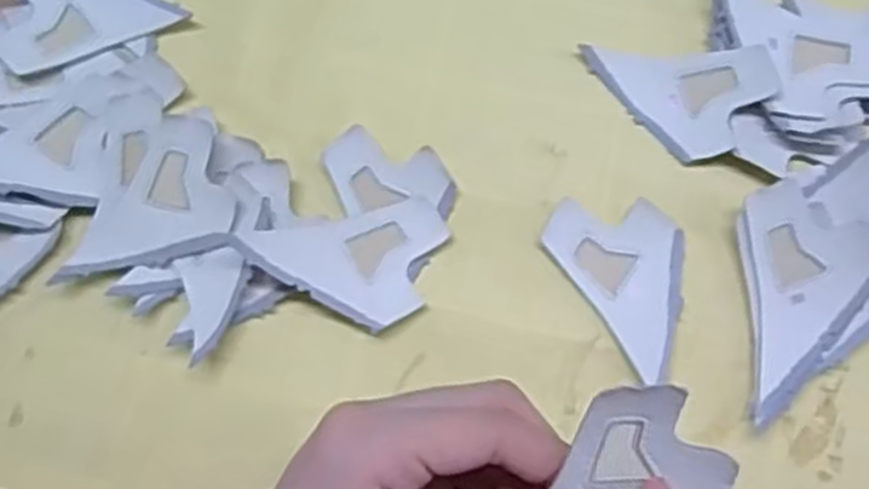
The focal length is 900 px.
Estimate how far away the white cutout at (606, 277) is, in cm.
36.4
